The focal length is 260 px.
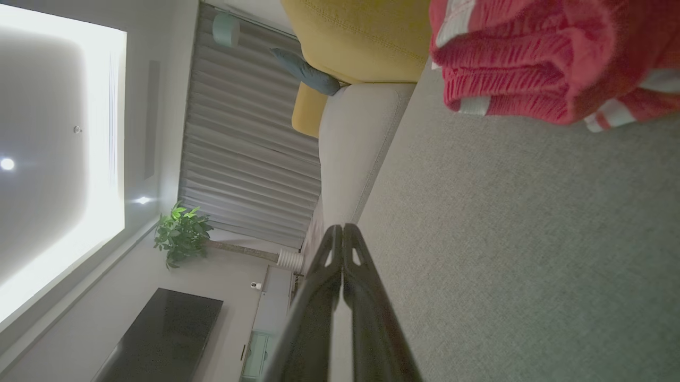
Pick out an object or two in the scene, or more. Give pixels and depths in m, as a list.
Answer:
- garment (541, 59): 0.119 m

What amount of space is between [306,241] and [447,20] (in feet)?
13.365

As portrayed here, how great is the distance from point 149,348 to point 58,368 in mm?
644

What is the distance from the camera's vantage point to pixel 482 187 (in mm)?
195

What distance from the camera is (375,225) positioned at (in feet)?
1.240

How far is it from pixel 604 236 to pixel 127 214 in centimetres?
422.9

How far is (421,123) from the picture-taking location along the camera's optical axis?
324 mm

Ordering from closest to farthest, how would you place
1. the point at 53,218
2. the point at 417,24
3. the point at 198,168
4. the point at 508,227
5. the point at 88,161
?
the point at 508,227
the point at 417,24
the point at 53,218
the point at 88,161
the point at 198,168

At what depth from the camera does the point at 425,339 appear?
21.6 centimetres

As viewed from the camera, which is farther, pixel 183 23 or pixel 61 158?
pixel 183 23

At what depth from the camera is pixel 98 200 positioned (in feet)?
8.520

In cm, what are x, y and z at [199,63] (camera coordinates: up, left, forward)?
(191.8, 181.8, 331.6)

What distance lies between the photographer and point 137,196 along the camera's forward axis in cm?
337.2

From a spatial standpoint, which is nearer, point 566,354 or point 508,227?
point 566,354

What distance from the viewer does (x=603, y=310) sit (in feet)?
0.373

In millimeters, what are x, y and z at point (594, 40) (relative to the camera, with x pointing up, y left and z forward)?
(66, -98, 94)

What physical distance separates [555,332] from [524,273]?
0.034 m

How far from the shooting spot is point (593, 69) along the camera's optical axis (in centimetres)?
9.5
